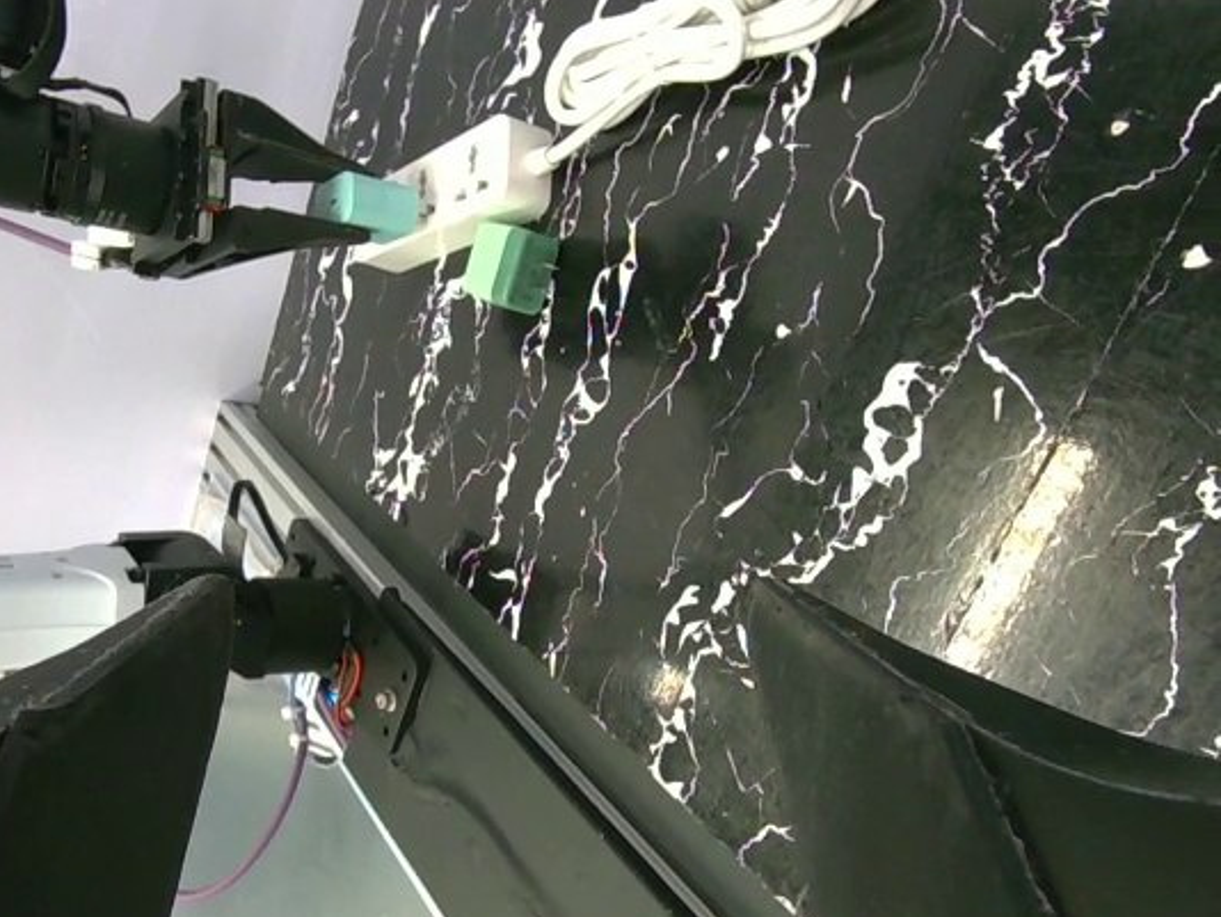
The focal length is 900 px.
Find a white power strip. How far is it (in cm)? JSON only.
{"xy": [476, 181], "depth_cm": 48.5}
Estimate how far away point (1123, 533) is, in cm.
26.2
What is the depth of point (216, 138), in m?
0.43
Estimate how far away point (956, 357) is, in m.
0.30
